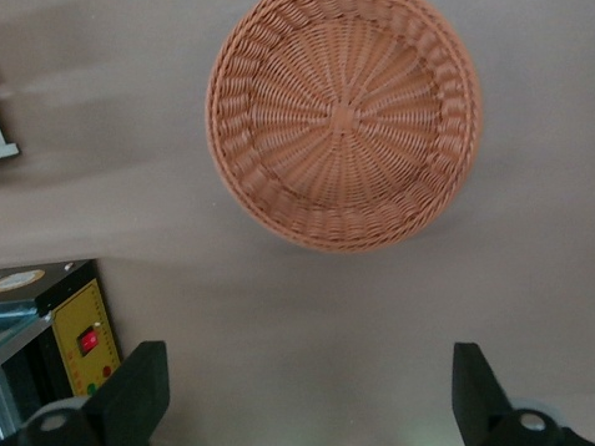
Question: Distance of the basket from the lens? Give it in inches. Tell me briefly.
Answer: Roughly 21.7 inches from the viewpoint.

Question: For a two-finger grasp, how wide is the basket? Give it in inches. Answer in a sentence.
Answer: It's about 11.4 inches across.

